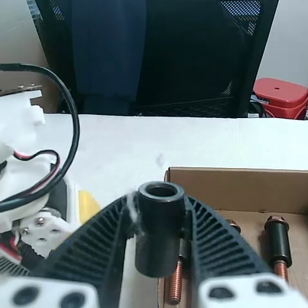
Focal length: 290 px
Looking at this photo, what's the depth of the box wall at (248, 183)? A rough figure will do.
About 25 cm from the camera.

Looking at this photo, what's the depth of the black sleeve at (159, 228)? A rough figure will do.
About 12 cm from the camera.

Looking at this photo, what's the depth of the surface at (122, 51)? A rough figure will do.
About 46 cm from the camera.

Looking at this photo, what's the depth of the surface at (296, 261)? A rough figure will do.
About 22 cm from the camera.

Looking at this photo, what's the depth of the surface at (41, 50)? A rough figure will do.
About 119 cm from the camera.

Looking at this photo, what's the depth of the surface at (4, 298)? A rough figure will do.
About 7 cm from the camera.

